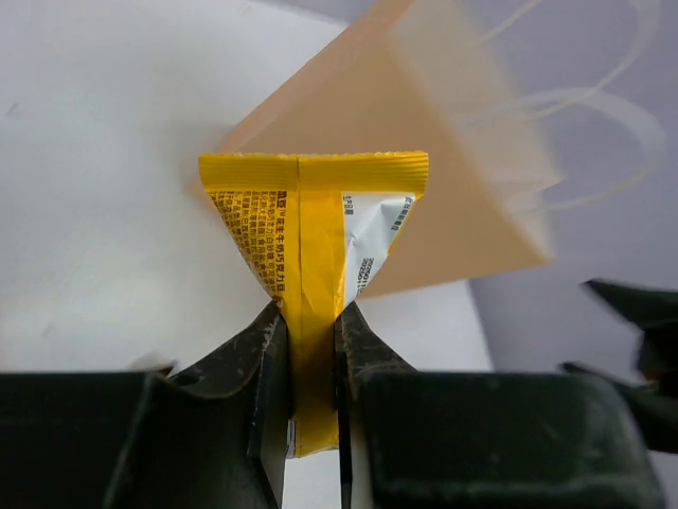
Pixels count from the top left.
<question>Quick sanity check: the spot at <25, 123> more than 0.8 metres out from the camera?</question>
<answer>Nope</answer>
